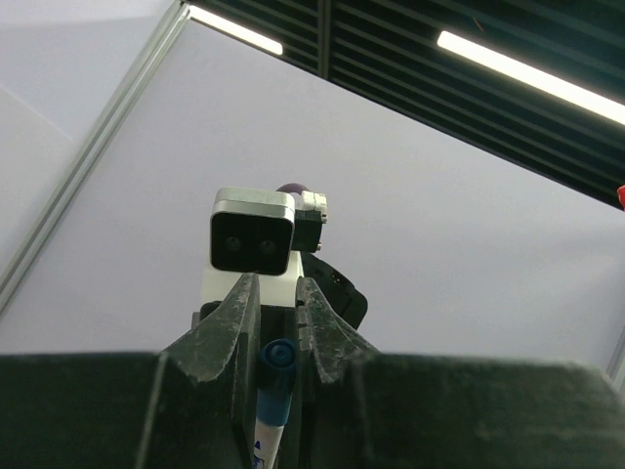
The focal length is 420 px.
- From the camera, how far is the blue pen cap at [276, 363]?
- 4.7 in
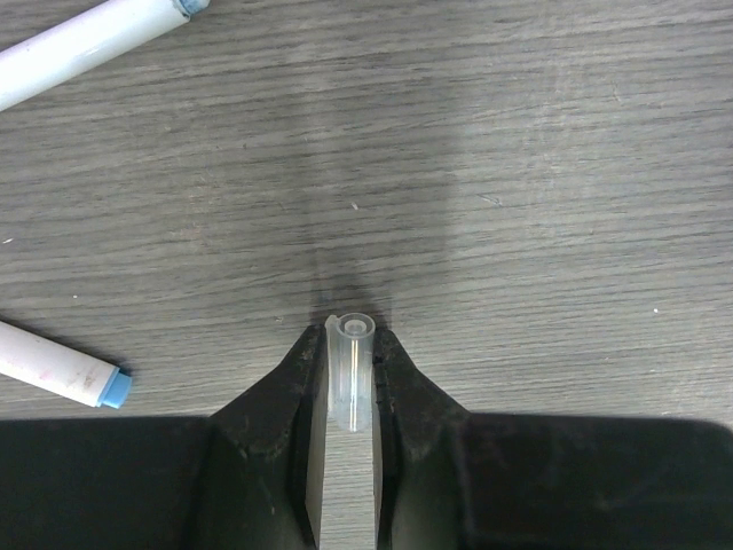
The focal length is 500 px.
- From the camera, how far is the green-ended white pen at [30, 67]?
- 3.9 in
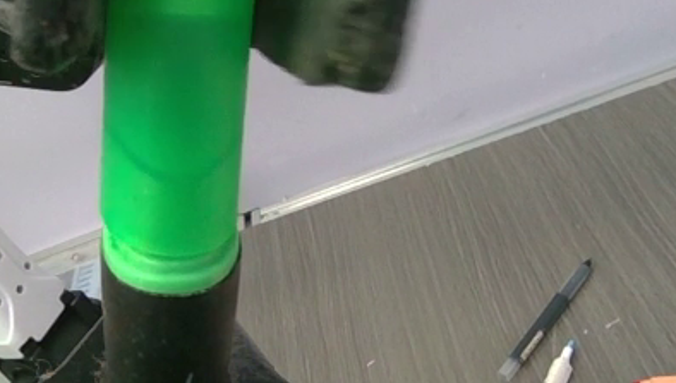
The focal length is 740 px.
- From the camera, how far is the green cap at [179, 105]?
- 2.8 in
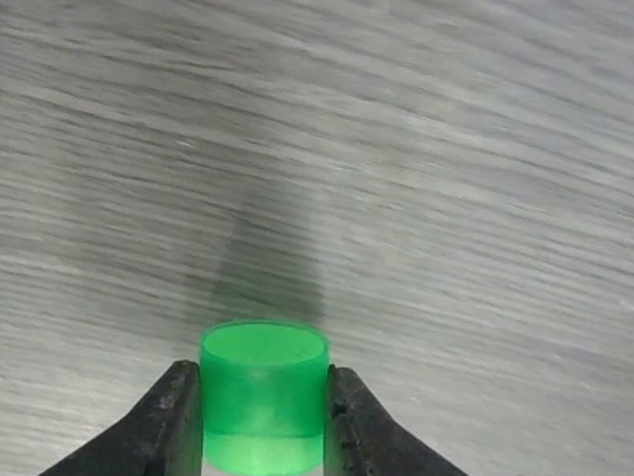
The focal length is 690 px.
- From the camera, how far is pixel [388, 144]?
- 5.5 in
